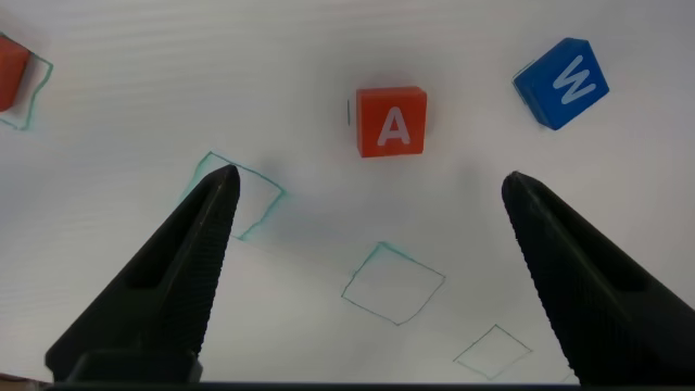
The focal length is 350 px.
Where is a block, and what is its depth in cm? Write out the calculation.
Position in the image: (560, 85)
Edge pixels: (543, 55), (584, 109)
Apparent size = sqrt((584 - 543)^2 + (109 - 55)^2) = 68 px
True size: about 3.3 cm
Depth = focal length * true size / apparent size = 350 * 3.3 / 68 = 17.0 cm
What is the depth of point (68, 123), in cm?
15.7
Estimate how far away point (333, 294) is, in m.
0.225
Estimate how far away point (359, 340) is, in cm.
24.9
